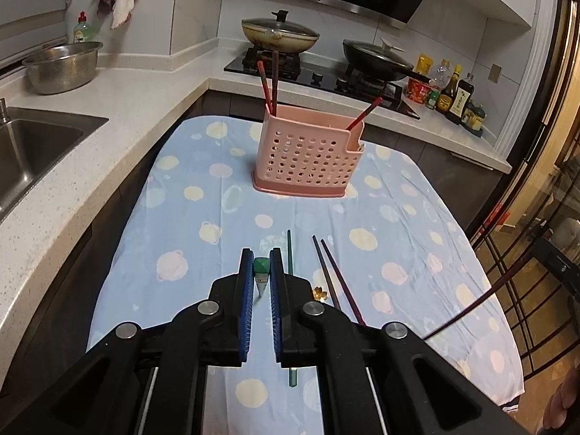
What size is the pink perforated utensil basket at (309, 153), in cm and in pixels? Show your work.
True span ≈ 15.8 cm
Edge pixels: (301, 196), (317, 111)
Span in pixels = √((317 − 301)² + (196 − 111)²) = 86 px
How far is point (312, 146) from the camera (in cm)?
42.8
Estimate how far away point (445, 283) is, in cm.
36.9
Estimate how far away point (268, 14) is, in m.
1.130
